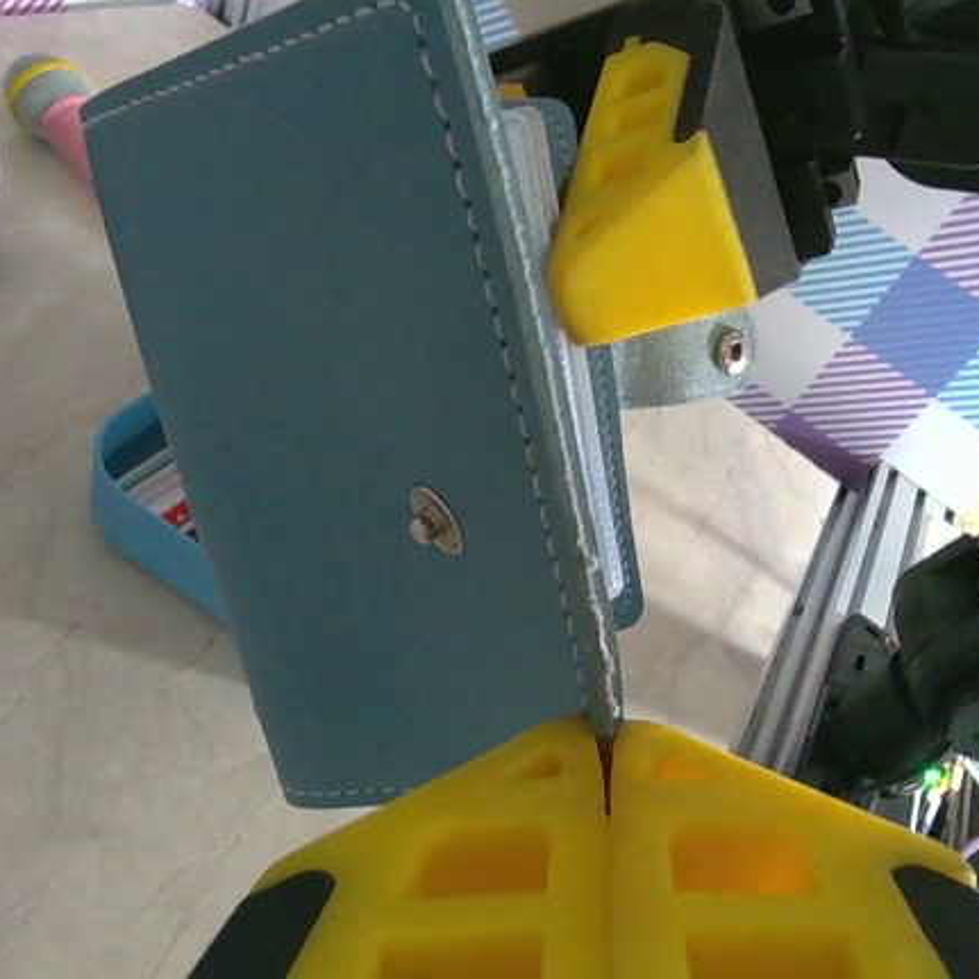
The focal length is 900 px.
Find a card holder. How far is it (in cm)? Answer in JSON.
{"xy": [312, 205], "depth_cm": 8.5}
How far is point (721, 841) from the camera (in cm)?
7.0
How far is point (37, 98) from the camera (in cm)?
54.5
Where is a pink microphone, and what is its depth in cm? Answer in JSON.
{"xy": [46, 91], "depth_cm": 54.6}
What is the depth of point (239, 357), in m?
0.097
